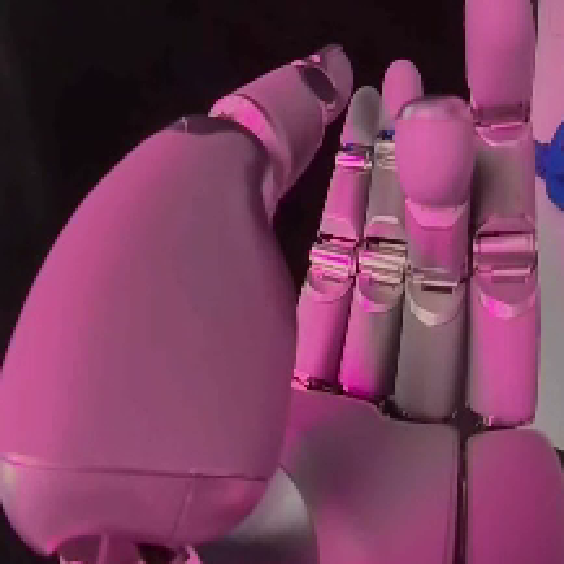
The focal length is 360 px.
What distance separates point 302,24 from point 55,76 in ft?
1.68

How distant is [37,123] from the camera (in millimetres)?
571

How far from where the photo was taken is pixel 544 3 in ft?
0.82

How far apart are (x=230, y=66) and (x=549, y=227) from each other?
53.5 centimetres

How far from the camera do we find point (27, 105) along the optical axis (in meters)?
0.57

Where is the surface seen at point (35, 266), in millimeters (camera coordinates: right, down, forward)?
(-456, -2, 561)

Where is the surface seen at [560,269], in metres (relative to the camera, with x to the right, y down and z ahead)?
(0.176, 0.003, 0.185)

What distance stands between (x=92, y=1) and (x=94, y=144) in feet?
0.92

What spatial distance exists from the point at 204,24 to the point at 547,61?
0.56m

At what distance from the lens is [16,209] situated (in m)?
0.57

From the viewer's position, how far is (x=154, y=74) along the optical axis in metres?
0.57

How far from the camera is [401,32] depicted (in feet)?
1.85

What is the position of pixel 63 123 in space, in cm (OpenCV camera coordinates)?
(-42.6, -22.7, 56.9)

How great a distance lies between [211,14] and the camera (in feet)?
1.86

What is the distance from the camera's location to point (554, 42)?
0.746ft

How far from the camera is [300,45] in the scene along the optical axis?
563 millimetres

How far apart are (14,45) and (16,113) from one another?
15.6cm
